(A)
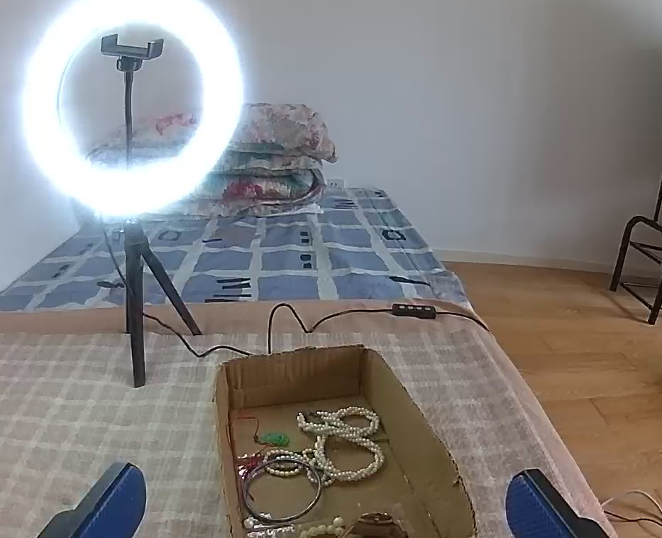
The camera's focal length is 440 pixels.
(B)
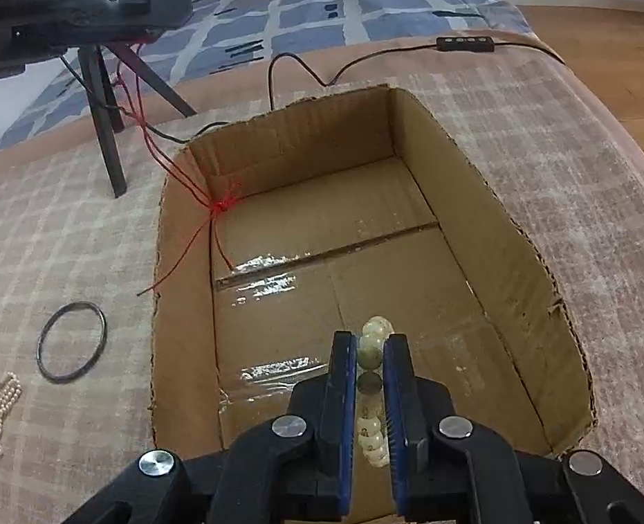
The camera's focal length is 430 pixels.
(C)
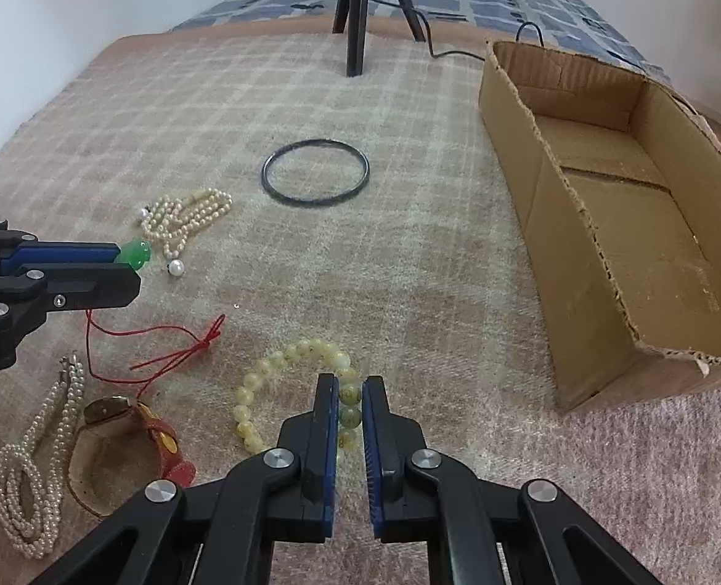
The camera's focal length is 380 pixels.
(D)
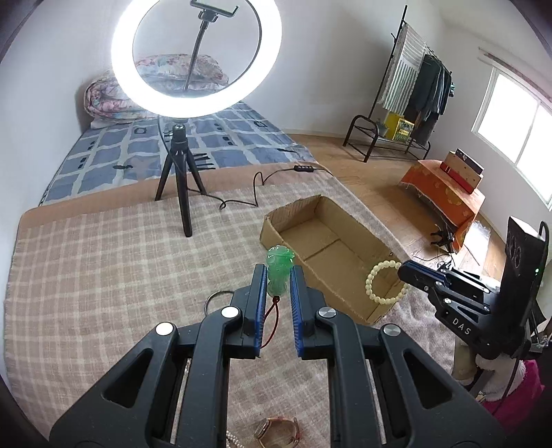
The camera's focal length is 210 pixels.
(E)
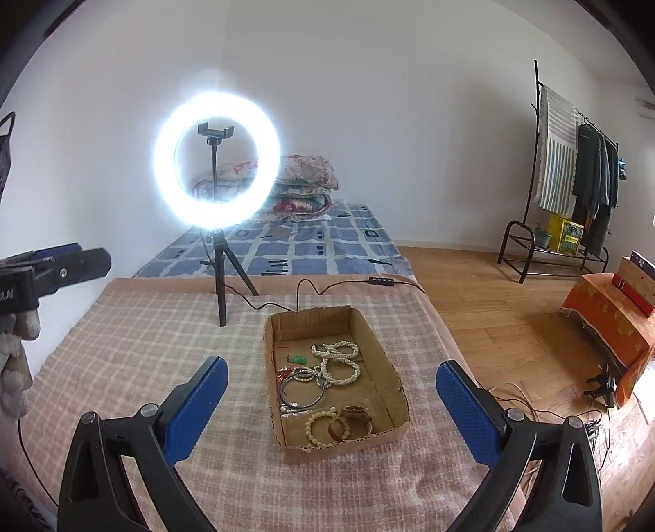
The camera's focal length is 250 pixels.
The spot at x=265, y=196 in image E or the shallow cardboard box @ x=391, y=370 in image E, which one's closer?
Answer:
the shallow cardboard box @ x=391, y=370 in image E
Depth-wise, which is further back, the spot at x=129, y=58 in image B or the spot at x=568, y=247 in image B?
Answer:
the spot at x=129, y=58 in image B
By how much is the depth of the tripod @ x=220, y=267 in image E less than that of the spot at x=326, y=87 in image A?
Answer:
1.08 metres
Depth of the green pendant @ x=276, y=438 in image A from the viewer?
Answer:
0.40 metres
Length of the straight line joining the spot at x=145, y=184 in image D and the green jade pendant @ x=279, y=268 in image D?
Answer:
0.48 metres
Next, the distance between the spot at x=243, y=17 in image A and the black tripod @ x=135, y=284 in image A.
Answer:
1.37 metres
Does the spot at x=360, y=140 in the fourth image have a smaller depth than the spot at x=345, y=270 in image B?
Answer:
no
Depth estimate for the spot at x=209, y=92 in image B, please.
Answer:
0.47 metres
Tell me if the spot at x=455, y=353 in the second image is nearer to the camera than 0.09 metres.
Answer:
no
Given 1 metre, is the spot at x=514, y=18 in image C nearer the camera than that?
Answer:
yes
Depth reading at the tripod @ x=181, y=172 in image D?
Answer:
0.34 metres
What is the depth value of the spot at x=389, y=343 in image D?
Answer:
0.05 metres
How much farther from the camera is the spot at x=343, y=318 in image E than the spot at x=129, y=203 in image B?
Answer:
0.11 metres
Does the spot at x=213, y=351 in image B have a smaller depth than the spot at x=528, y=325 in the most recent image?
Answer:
yes
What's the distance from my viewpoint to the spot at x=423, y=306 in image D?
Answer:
0.36 metres
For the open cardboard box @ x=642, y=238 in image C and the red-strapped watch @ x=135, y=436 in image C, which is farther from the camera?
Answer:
the open cardboard box
